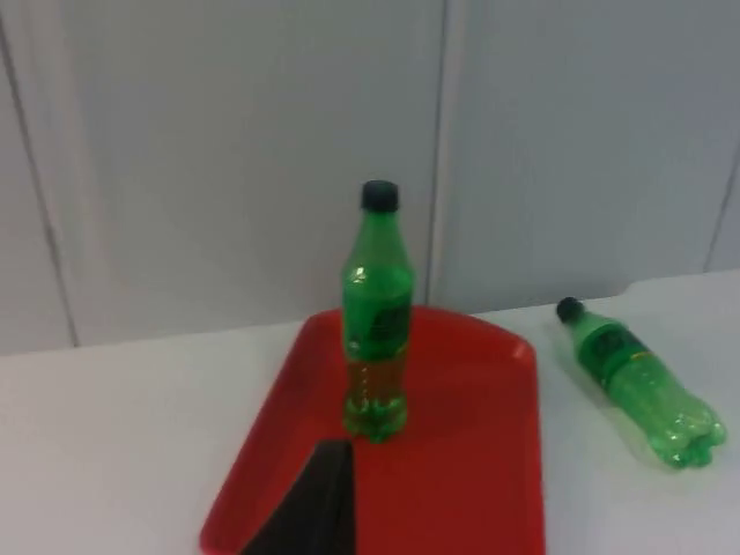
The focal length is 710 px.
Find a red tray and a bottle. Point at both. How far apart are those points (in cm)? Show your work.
Red tray: pixel (451, 486), depth ≈ 59.9 cm
Bottle: pixel (682, 428), depth ≈ 61.1 cm
Gap across the image ≈ 20.4 cm
Depth gap = 61.1 - 59.9 = 1.2 cm
Distance = √(gap across the image² + depth gap²) = √(20.4² + 1.2²) = 20.4 cm
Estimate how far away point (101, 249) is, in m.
0.70
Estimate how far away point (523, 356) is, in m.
0.75
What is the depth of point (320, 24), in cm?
64.2
